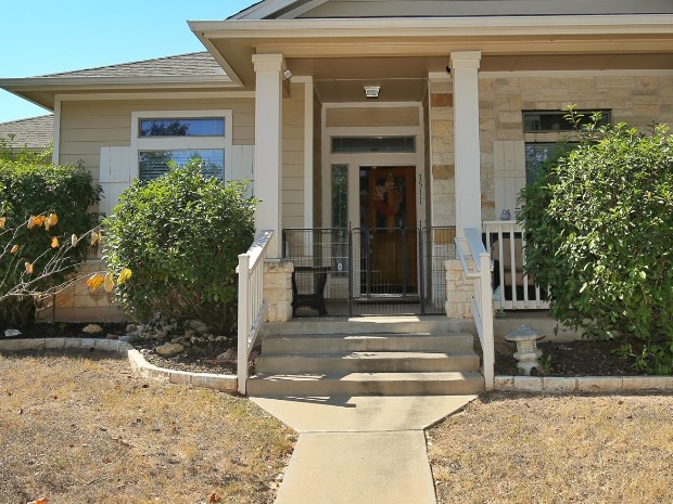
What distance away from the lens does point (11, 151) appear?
1175 cm

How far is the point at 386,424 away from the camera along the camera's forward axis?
16.6 ft

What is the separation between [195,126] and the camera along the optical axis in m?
9.66

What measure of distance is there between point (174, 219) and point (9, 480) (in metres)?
3.35

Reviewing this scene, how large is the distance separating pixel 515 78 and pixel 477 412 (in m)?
5.19

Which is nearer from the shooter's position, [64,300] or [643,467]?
[643,467]

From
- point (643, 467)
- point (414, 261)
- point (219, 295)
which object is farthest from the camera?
point (414, 261)

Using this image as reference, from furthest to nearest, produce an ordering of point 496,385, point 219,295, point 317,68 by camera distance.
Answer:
point 317,68 → point 219,295 → point 496,385

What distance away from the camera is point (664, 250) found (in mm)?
5527

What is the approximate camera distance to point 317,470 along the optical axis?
13.8 feet

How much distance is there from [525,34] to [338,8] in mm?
2358

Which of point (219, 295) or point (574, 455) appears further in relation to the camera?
point (219, 295)

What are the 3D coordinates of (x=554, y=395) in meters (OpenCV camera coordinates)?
(1.88, 1.22, 5.68)

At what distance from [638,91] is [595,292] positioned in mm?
4163

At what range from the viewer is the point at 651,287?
220 inches

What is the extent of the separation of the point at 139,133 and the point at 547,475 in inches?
303

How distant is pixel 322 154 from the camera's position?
992 centimetres

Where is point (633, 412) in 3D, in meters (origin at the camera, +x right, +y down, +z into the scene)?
(2.28, 1.22, 5.03)

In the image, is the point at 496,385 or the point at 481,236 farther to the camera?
the point at 481,236

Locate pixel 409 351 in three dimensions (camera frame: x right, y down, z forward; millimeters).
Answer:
(723, 961, 6488)

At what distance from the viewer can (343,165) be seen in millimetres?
10108

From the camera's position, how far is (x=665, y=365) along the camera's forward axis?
5.92 metres

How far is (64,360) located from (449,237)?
4617 millimetres
